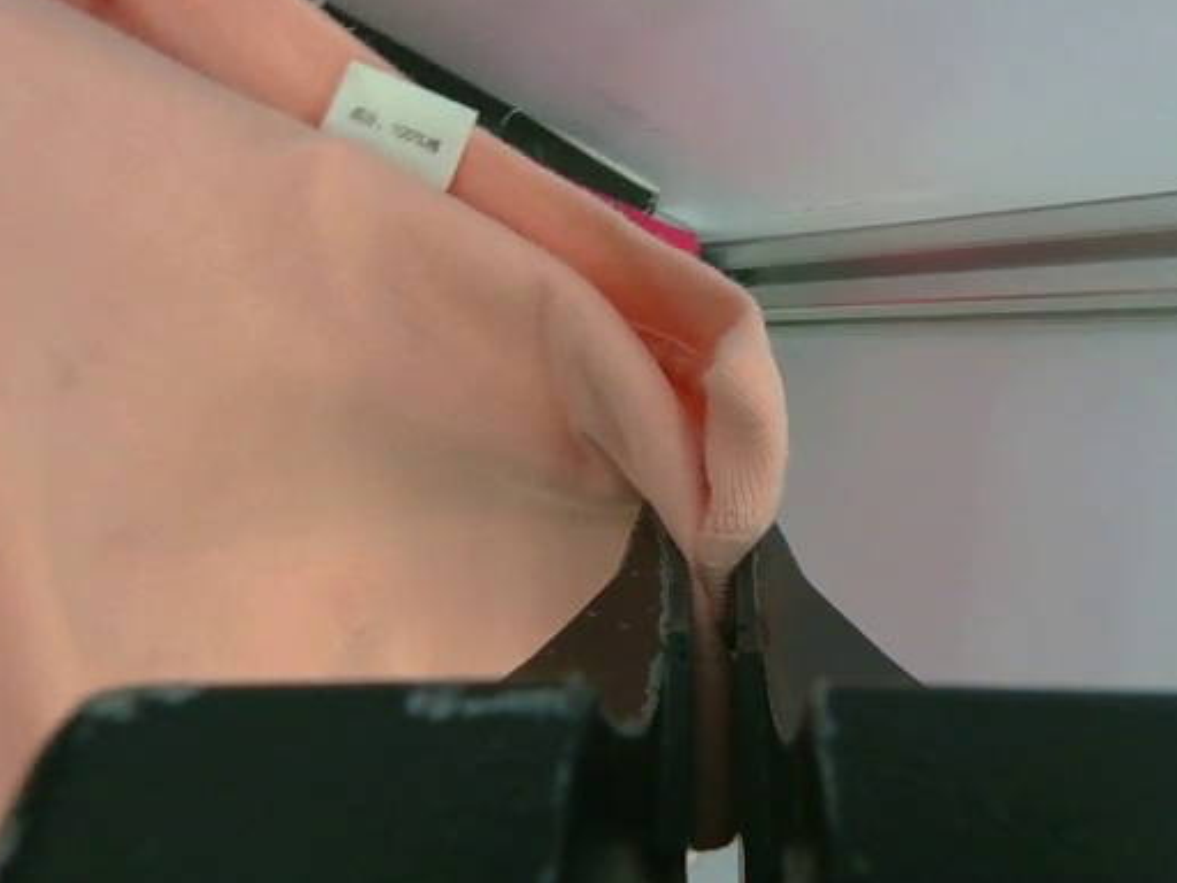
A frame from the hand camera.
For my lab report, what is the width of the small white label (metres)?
around 0.013 m
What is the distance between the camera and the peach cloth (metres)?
around 0.160 m
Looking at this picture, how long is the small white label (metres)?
around 0.024 m
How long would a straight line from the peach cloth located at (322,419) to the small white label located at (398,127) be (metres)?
around 0.053 m
